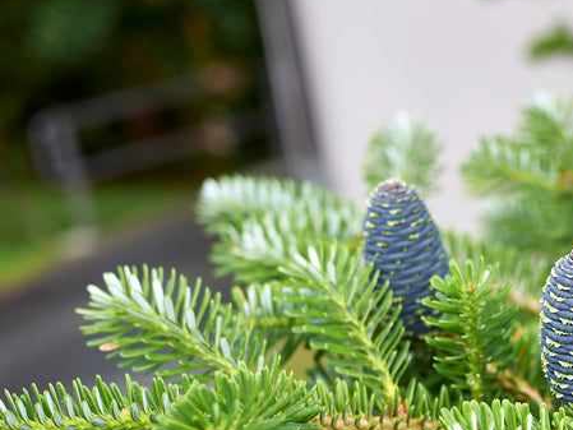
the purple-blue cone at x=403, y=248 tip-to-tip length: 5.6 cm
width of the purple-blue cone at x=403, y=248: 2.8 cm
